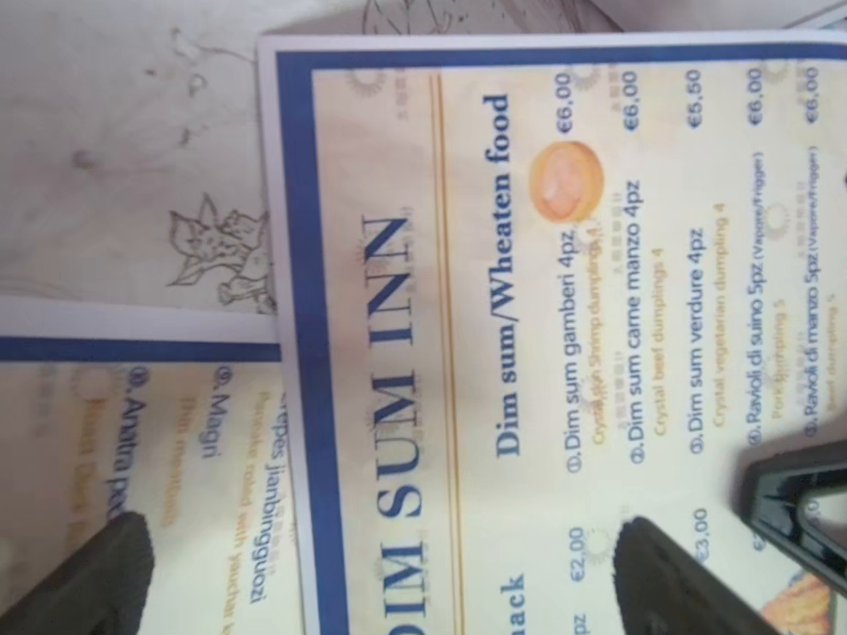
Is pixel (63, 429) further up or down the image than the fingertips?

Pixel (63, 429) is further up in the image.

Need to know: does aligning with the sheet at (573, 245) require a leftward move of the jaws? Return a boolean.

False

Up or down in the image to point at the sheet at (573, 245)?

Up from the camera's view.

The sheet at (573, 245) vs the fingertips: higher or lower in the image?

The sheet at (573, 245) is higher in the image.

